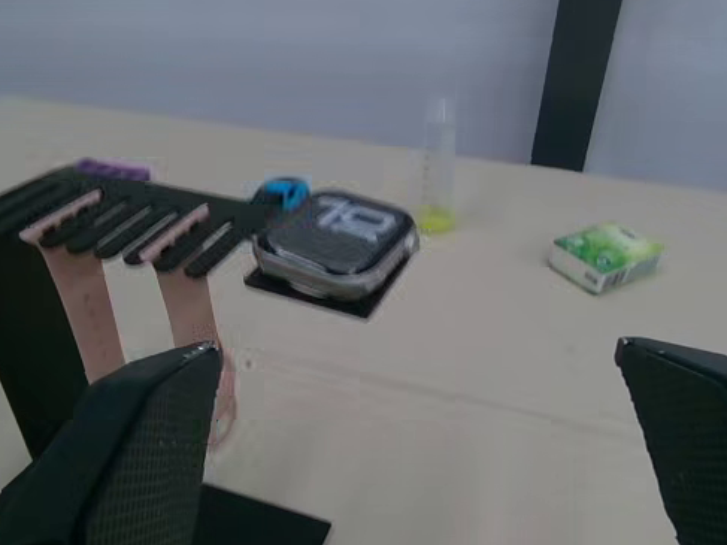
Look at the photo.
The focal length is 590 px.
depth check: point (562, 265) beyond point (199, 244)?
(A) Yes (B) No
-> (A)
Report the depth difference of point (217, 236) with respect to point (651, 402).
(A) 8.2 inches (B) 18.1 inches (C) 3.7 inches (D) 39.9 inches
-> (C)
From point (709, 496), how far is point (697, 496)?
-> 0.1 inches
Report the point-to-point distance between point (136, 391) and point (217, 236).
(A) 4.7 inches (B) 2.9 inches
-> (A)
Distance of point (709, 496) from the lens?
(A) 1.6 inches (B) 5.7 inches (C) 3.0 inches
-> (C)
